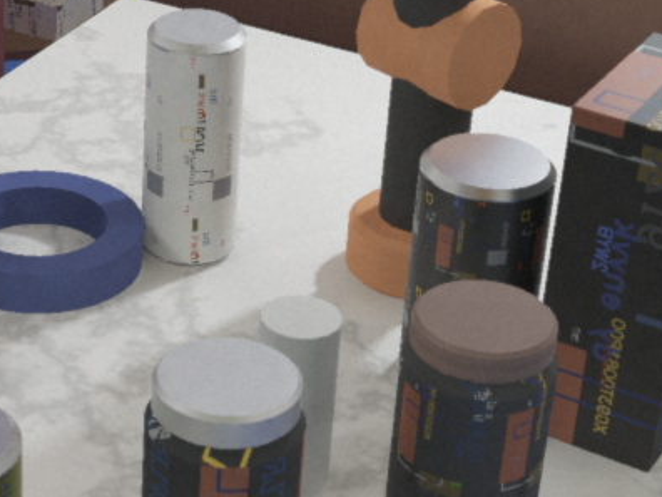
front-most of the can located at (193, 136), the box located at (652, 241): the box
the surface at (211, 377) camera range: 76.0 centimetres
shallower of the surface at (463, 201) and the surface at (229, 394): the surface at (229, 394)
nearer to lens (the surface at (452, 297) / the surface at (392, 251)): the surface at (452, 297)
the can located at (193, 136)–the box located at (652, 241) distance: 26.7 centimetres
